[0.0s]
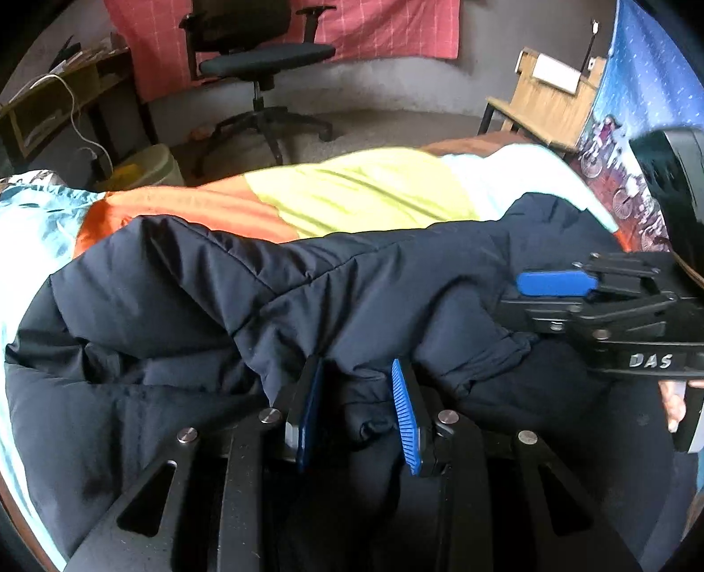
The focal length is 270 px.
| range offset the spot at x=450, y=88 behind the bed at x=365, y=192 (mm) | 1223 |
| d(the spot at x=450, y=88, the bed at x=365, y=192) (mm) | 1912 |
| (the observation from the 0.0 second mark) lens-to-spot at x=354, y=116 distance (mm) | 1386 |
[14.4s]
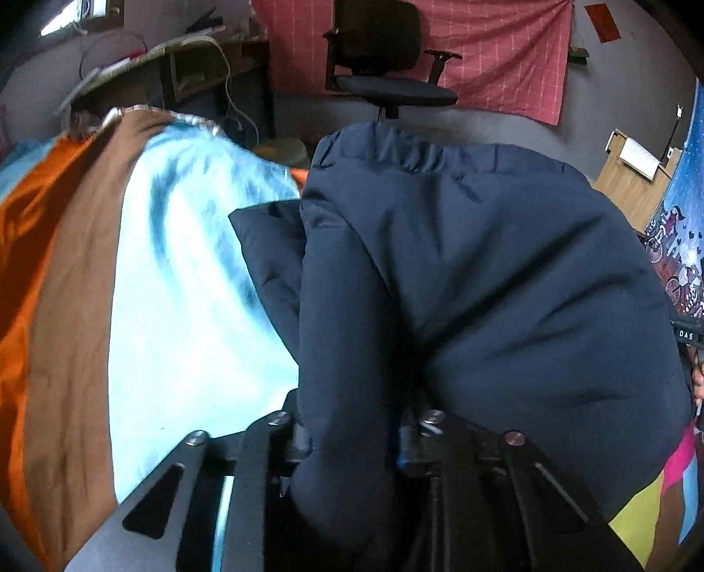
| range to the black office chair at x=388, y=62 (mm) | 1016 |
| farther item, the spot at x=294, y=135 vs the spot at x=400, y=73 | spot at x=294, y=135 |
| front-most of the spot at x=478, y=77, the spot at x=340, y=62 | spot at x=340, y=62 |
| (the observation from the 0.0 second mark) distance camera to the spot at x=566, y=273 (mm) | 91 |
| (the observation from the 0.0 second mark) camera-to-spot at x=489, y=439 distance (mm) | 65 |
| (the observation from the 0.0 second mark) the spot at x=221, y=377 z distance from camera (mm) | 115 |
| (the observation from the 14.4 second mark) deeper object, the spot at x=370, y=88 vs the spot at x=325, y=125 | spot at x=325, y=125 |
